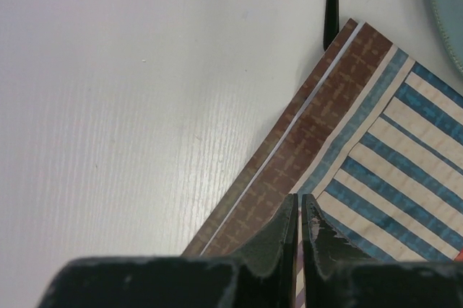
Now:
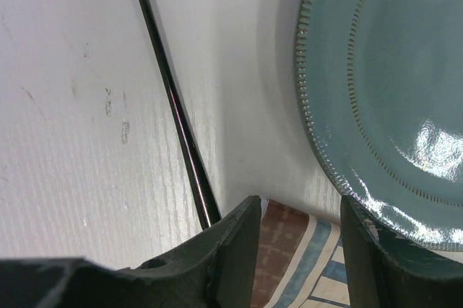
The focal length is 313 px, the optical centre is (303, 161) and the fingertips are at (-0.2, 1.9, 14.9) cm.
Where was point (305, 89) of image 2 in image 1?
out of view
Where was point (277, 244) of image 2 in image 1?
[365, 57]
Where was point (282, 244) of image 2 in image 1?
[368, 57]
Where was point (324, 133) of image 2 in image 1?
out of view
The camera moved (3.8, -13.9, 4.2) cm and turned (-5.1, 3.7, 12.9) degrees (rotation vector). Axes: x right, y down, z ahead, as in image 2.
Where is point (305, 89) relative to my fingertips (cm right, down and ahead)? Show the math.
Match in image 1: out of view, so can't triangulate
Depth by eye ≈ 14.7 cm
Right of the camera = (x − centre x) × depth / focal length = (305 − 303) × 14.7 / 313 = 0.1 cm
Down from the camera = (y − centre y) × depth / focal length = (89 − 161) × 14.7 / 313 = -3.4 cm
From the fingertips = (right, down, depth) − fingertips = (0.1, -3.4, 14.7) − (-0.2, 1.9, 14.9) = (0.3, -5.3, -0.2) cm
Is that point where the fingertips would close? no
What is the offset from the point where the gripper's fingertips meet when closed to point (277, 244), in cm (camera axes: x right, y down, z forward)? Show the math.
Match in image 1: (365, 57)
Lens distortion: small
Corrected for the turn = (365, 57) rotated by (5.1, -3.7, -12.9) degrees = (318, 17)
Parallax in y = 17 − 244 = -227 px
Pixels from centre = 17 − 161 = -144 px
Depth = (focal length × move down − pixels from centre × move ahead) / parallax = (313 × (-13.9) − (-144) × 4.2) / (-227) = (-4350.7 − (-604.8)) / (-227) = -3745.9 / (-227) = 16.5 cm
Right of the camera = (x − centre x) × depth / focal length = (277 − 303) × 16.5 / 313 = -1.4 cm
Down from the camera = (y − centre y) × depth / focal length = (244 − 161) × 16.5 / 313 = 4.4 cm
From the fingertips = (right, down, depth) − fingertips = (-1.4, 4.4, 16.5) − (-0.2, 1.9, 14.9) = (-1.2, 2.5, 1.6) cm
Is that point where the fingertips would close? no
